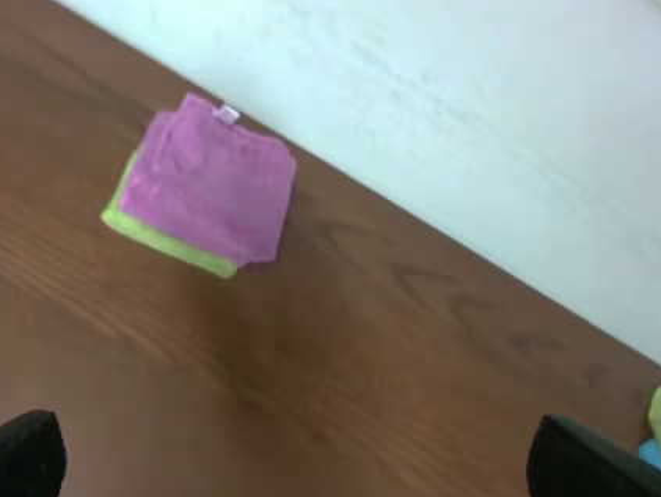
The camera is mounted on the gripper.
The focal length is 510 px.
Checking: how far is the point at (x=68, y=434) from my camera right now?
Around 424mm.

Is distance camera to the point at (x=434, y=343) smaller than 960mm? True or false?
True.

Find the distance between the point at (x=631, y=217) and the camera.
Around 693mm.

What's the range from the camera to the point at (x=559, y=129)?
Around 630mm.

